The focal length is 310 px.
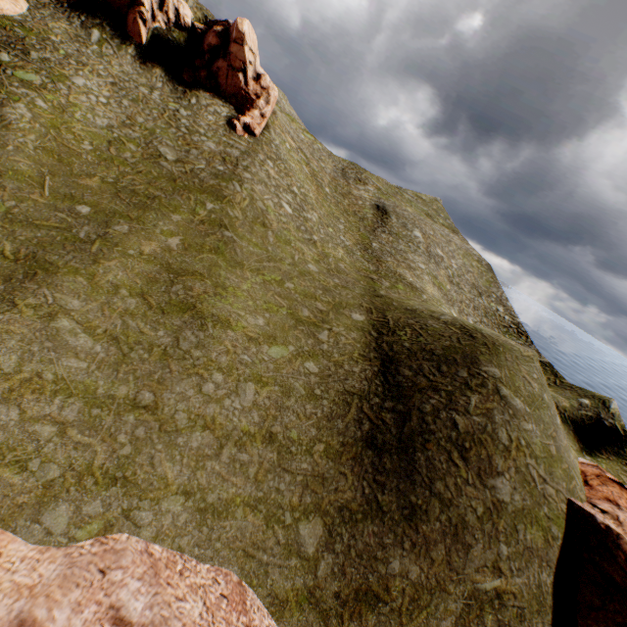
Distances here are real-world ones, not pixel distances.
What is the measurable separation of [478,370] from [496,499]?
749 centimetres

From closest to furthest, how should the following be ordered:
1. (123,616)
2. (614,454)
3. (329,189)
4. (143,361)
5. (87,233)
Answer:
(123,616) < (143,361) < (87,233) < (614,454) < (329,189)

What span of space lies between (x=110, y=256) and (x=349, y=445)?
18132mm

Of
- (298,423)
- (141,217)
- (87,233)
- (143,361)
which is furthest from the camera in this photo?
(141,217)

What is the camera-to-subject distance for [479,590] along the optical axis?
49.5 feet

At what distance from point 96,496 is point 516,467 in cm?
2119

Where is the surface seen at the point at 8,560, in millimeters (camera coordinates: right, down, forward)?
(-9864, 7995, 10133)

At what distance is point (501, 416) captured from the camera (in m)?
19.2

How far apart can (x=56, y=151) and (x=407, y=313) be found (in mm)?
29228

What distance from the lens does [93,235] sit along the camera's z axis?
19.6 metres

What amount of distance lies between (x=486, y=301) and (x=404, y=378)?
35673mm

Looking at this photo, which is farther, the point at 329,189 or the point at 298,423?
the point at 329,189

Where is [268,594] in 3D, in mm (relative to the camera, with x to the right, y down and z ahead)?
(-1858, 11702, 13070)

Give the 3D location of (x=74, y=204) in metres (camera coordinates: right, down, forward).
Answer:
(-15.80, -7.24, 20.77)

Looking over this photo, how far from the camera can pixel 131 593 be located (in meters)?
10.6

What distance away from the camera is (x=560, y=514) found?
18.4m

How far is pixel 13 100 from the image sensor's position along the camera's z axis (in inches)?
884

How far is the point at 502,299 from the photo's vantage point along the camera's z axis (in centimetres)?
5125

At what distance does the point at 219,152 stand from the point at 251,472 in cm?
2956

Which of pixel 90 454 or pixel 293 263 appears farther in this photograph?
pixel 293 263

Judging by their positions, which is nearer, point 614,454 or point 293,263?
point 293,263

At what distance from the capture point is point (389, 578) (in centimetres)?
1430

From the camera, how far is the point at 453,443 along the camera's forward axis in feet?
59.4
